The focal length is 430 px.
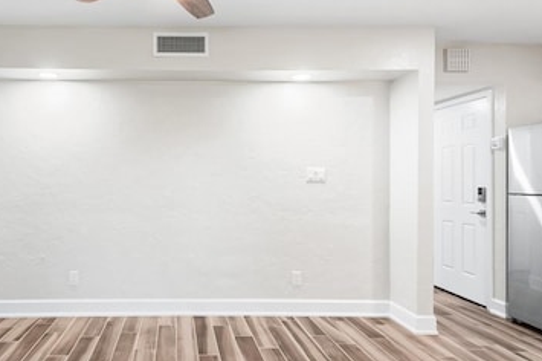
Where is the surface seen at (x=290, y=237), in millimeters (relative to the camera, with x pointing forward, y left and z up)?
(4092, -145, -528)

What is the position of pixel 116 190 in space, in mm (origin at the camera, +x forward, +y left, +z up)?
(3737, 1435, -93)

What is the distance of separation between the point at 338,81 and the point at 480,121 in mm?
1632

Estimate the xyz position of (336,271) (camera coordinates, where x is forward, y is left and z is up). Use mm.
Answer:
(4174, -560, -836)

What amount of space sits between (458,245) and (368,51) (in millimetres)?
2541

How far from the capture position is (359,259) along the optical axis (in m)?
4.21

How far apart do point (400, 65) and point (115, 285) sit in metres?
3.14

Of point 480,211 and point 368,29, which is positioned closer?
point 368,29

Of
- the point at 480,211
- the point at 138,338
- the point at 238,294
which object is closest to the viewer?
the point at 138,338

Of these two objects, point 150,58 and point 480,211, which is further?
point 480,211

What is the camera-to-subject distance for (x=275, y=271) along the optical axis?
13.3 ft

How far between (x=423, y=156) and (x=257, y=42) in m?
1.65

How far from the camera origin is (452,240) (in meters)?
5.25

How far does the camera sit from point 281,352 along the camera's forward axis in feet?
10.4

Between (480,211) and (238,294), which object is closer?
(238,294)

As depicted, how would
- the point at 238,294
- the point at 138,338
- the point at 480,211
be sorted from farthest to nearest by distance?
1. the point at 480,211
2. the point at 238,294
3. the point at 138,338

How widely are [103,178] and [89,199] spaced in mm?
234

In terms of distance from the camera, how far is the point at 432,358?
10.9ft

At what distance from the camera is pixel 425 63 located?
151 inches

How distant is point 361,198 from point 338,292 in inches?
35.5

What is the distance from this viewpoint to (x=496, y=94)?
14.8 ft

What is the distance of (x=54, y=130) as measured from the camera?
11.8 ft

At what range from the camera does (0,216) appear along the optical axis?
11.4 feet
